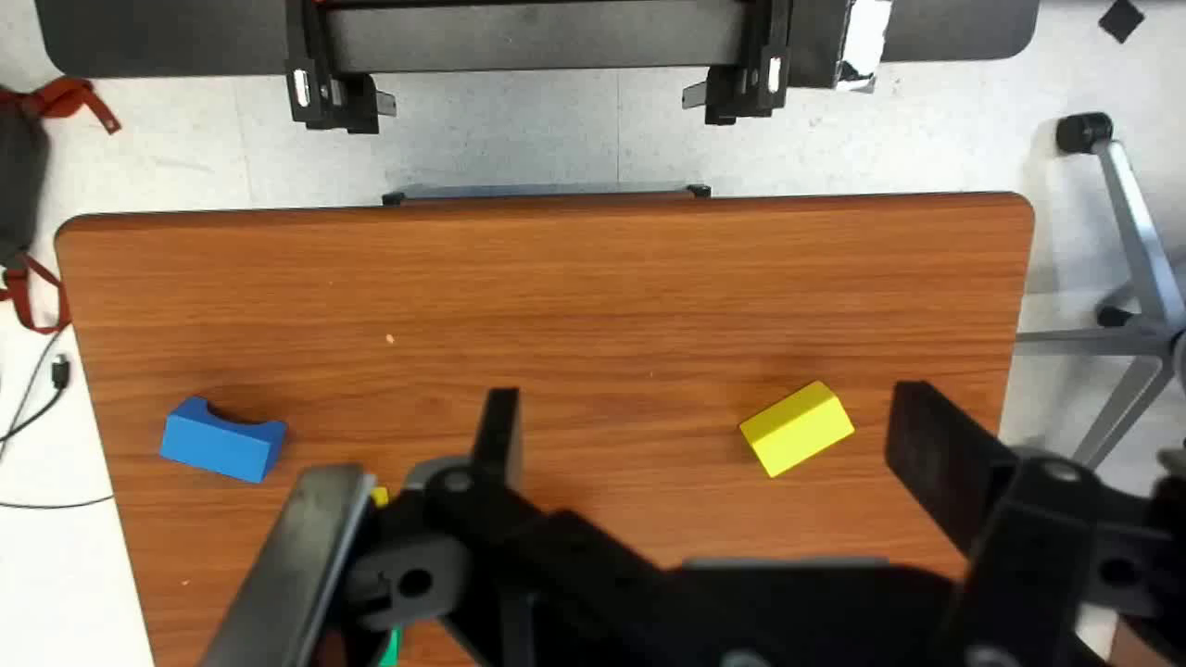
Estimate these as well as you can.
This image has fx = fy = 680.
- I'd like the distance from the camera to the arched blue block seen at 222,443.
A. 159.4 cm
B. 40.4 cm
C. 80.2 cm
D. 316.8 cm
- B
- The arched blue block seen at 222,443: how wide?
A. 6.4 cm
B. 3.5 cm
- B
